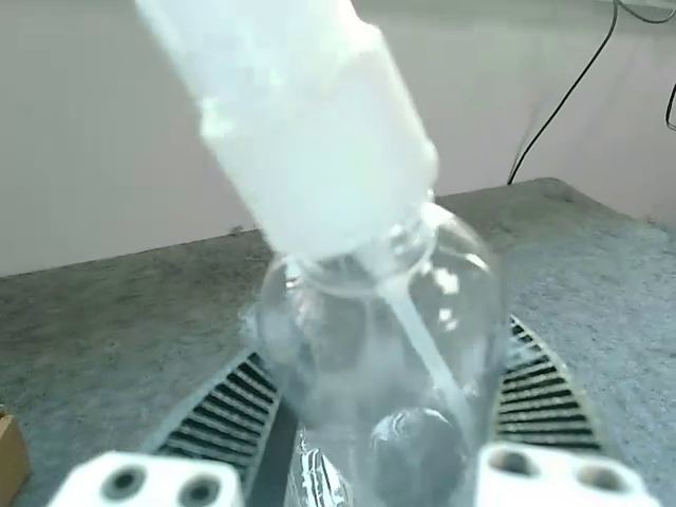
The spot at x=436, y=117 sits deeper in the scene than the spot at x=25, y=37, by 0.23 metres.
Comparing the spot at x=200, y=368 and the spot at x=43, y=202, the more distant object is the spot at x=43, y=202.
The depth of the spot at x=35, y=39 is 0.32 metres.
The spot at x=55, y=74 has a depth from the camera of 0.34 metres.
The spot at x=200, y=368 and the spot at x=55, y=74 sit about 0.23 metres from each other.
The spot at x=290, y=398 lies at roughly 0.11 metres from the camera.
